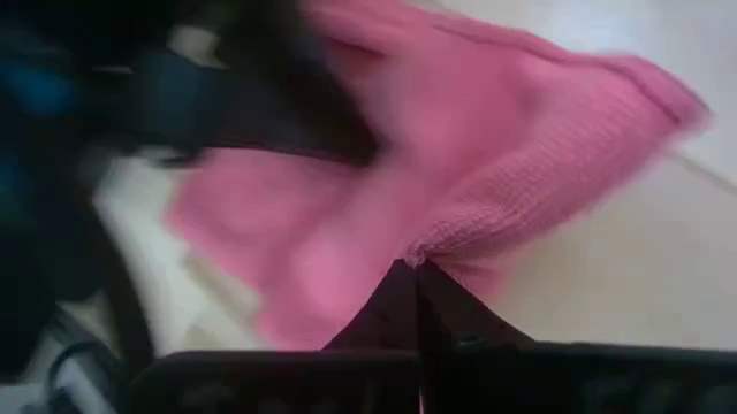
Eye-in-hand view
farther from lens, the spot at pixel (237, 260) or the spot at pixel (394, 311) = spot at pixel (237, 260)
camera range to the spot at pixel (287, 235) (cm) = 17.7
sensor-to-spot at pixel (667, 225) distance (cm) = 12.1
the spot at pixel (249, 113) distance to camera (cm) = 10.7
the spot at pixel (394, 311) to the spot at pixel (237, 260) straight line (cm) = 13.6
